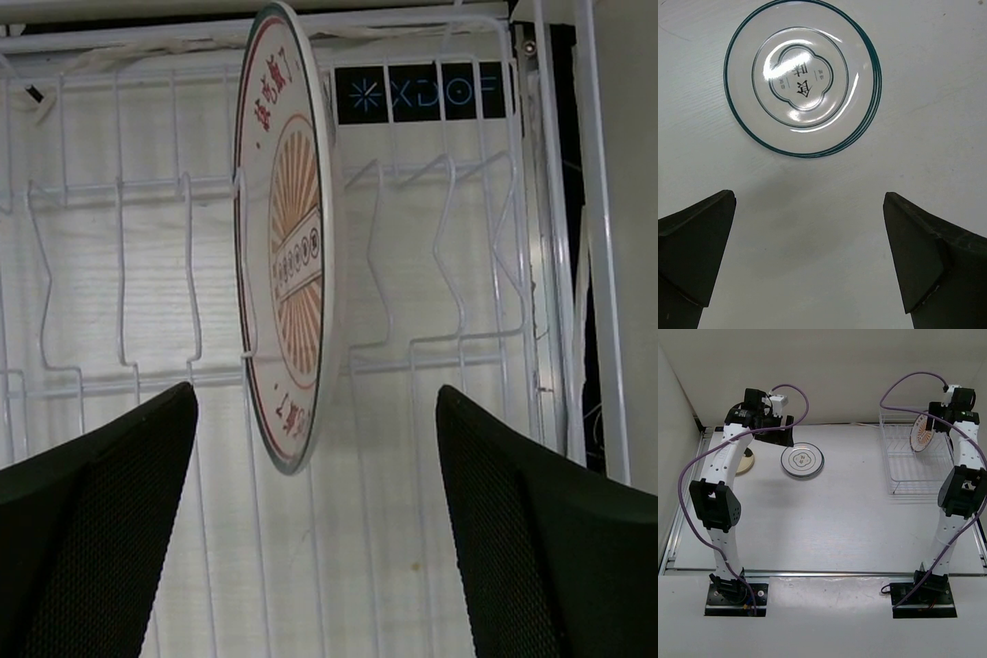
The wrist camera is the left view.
[request] The point at (451, 183): less than 72 centimetres from camera? Yes or no?
[reply] yes
[request] Quick one: depth of the point at (521, 411)? (Unit: centimetres) Number only.
[reply] 32.1
[request] Depth reading at the point at (528, 111)? (Unit: centimetres) Number only.
[reply] 32.2
[request] How far is the point at (631, 438) from me, looking through this camera? (Unit: centimetres) Number only.
[reply] 30.5
[request] Give me the range from the camera to the point at (533, 208). (Unit: centimetres) Number only.
[reply] 32.1
